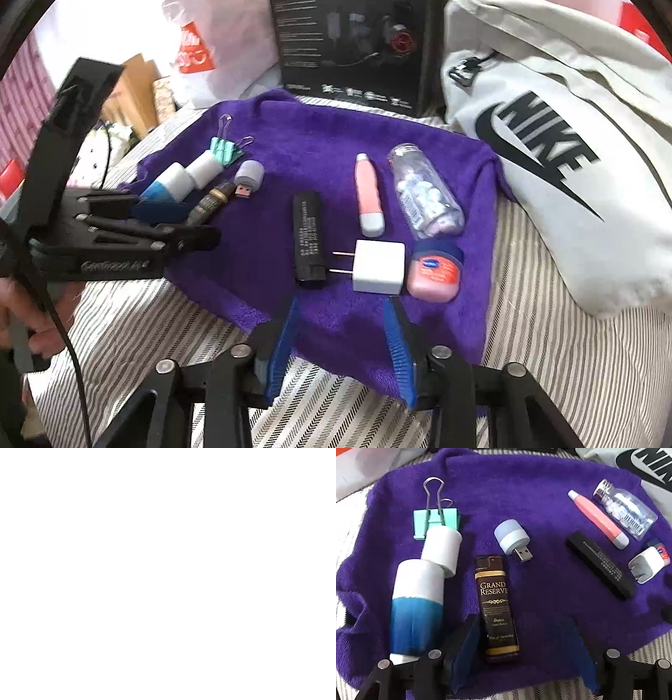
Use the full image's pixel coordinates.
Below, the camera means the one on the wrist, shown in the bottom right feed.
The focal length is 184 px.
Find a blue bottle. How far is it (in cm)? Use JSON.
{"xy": [417, 606], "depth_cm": 9.0}
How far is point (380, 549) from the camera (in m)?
0.122
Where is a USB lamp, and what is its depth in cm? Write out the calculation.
Location: (511, 539)
Edges: (501, 523), (527, 560)
Apparent size = √((527 − 501)² + (560 − 523)²) = 45 px
Physical size ≈ 3.5 cm
Depth = focal length × physical size ÷ apparent size = 184 × 3.5 ÷ 45 = 14.3 cm
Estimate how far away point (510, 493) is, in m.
0.185
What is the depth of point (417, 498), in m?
0.153
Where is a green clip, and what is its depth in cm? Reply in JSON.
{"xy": [436, 519], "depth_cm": 13.8}
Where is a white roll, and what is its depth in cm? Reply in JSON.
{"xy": [441, 550], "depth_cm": 11.5}
